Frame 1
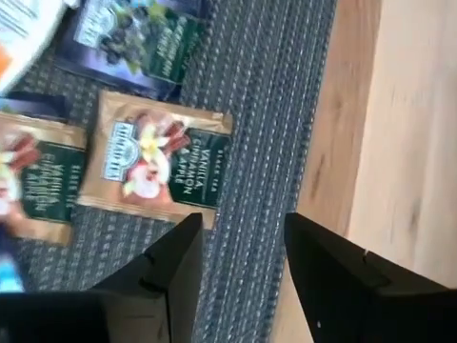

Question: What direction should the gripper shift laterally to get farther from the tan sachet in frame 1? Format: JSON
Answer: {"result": "right"}

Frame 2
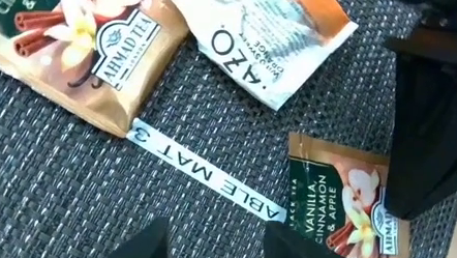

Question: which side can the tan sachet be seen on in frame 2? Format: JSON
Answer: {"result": "right"}

